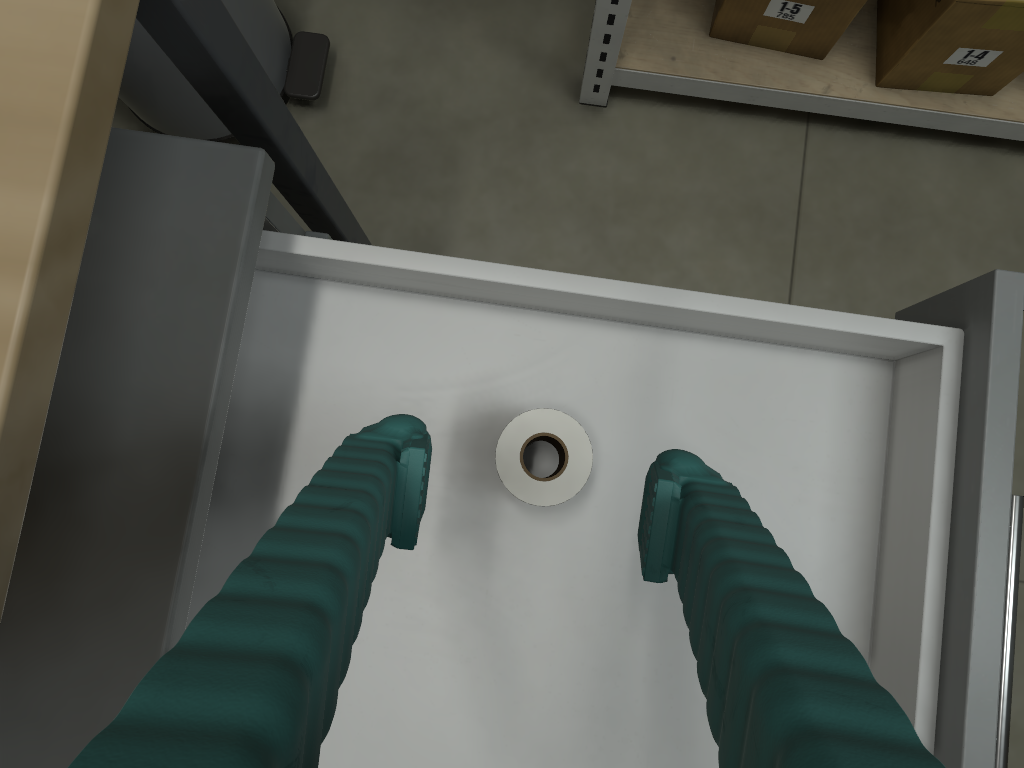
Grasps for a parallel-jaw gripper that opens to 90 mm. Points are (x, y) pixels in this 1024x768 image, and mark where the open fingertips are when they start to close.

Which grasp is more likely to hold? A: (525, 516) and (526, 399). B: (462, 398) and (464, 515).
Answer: A

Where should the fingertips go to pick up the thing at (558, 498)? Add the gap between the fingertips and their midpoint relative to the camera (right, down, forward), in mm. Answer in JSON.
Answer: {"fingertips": [[508, 405], [578, 510]], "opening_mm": 79, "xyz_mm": [20, 46, 470]}

